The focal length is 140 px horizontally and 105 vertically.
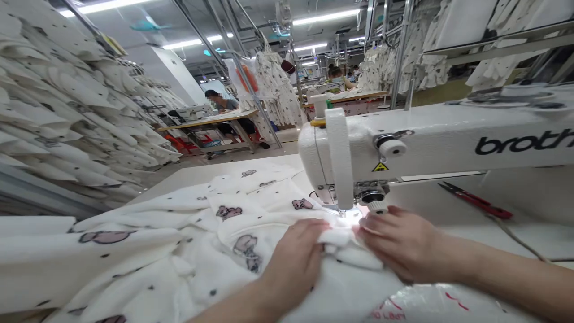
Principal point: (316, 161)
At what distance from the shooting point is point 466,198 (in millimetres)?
252

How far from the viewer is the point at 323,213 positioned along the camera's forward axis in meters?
0.26

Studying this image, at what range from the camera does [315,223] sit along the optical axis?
206mm

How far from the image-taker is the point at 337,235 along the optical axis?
18.3 centimetres

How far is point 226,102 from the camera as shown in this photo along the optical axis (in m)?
2.04

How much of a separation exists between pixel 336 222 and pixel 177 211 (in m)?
0.33

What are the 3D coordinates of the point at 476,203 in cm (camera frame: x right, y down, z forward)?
(26.8, 9.3, 24.0)

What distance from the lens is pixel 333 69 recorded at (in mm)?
1835

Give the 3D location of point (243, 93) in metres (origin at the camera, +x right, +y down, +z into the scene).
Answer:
(-0.892, -1.088, 1.724)

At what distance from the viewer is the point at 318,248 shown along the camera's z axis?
0.18 meters

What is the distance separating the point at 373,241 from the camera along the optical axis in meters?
0.17

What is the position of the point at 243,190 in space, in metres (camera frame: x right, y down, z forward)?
(-0.183, 0.093, 0.354)

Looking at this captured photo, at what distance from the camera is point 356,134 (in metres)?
0.11
